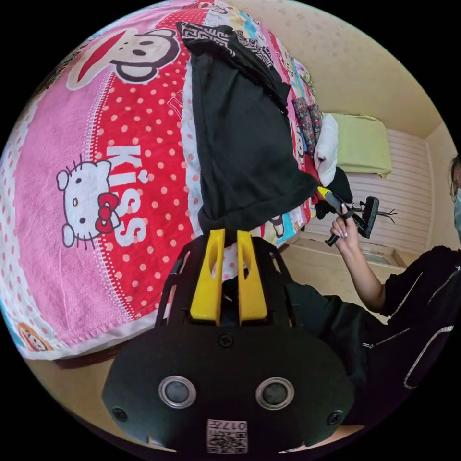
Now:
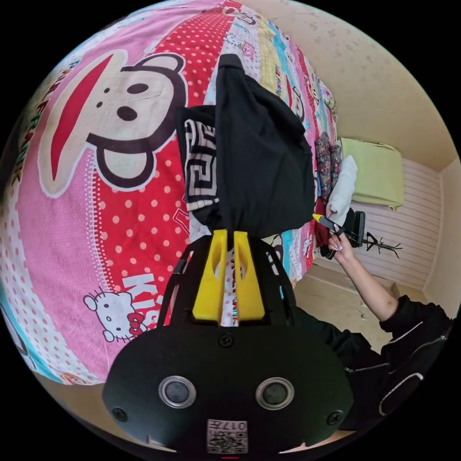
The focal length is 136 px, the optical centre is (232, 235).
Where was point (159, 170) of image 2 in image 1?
[159, 77]
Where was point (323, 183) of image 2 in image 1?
[307, 137]
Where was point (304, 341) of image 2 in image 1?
on the gripper
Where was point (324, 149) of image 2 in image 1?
[302, 107]
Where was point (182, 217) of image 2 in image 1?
[175, 105]
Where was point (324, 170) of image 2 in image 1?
[305, 125]
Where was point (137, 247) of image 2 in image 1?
[130, 120]
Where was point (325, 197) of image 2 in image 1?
[312, 150]
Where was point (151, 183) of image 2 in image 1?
[152, 82]
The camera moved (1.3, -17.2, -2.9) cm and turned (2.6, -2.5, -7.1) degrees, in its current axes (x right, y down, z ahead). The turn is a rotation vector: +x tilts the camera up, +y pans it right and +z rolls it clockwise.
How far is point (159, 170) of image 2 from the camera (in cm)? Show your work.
Same point in image 1: (159, 77)
Lens distortion: too large to triangulate
Depth by eye ≈ 14.1 cm
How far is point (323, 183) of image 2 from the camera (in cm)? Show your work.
Same point in image 1: (307, 137)
Lens distortion: too large to triangulate
Depth by eye ≈ 57.4 cm
